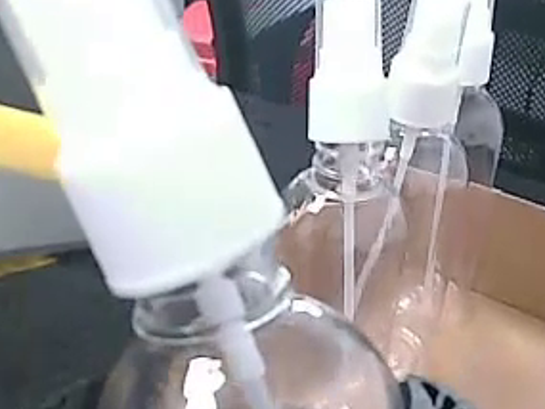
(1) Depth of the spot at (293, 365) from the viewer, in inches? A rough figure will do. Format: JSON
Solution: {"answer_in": 4}
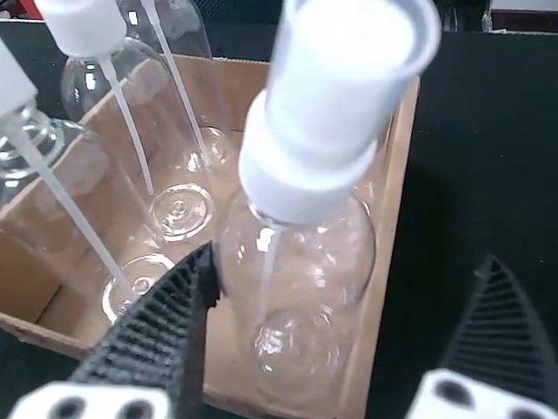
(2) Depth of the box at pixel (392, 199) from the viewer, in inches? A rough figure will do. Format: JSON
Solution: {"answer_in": 6}
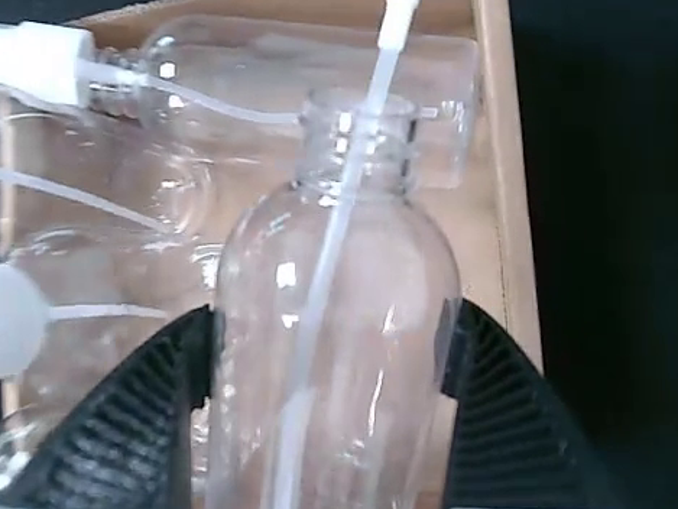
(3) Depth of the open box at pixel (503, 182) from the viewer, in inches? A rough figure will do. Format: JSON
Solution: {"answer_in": 6}
